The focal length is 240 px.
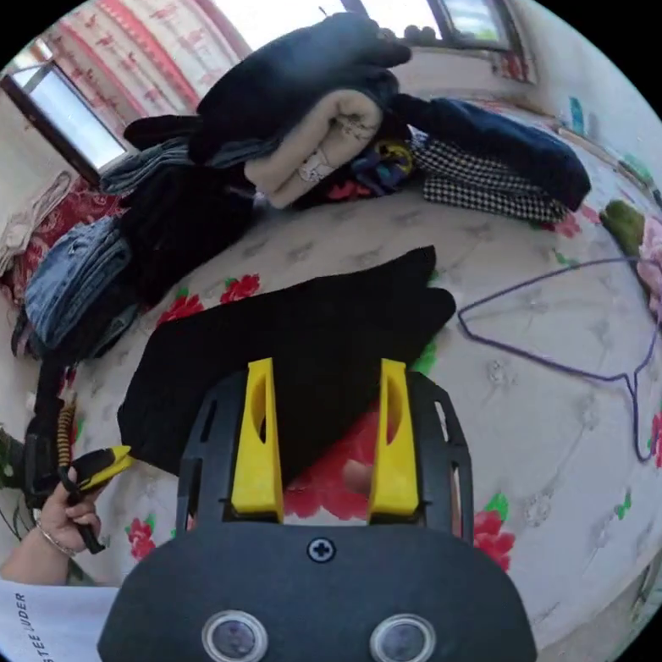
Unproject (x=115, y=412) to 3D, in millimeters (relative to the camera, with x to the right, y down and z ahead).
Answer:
(-457, 156, 352)

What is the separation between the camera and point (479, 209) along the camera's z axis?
358 mm

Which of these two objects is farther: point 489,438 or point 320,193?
point 320,193

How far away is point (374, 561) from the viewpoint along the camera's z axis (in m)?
0.035

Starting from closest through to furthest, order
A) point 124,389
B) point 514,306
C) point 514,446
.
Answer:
1. point 514,446
2. point 514,306
3. point 124,389

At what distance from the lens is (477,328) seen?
0.822ft

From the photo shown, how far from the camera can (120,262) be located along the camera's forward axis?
403 mm

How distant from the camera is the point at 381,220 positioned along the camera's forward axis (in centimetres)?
41.0

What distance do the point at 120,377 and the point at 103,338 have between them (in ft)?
0.582

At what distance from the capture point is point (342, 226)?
431 millimetres

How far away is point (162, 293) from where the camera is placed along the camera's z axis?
0.518 m

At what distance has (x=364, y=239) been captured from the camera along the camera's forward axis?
0.389 m

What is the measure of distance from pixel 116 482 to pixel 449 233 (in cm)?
72.7

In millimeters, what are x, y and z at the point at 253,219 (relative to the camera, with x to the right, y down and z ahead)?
(-195, -295, 569)

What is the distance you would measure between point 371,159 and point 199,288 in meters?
0.438

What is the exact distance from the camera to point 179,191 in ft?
1.273

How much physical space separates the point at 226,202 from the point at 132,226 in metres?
0.223

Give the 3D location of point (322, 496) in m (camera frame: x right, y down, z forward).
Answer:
(-0.006, 0.164, 0.199)

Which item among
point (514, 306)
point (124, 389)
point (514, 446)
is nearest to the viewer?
point (514, 446)

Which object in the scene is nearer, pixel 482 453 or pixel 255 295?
pixel 482 453

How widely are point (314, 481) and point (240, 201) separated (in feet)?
1.957

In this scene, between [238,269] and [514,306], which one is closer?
[514,306]

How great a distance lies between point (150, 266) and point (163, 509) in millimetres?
522
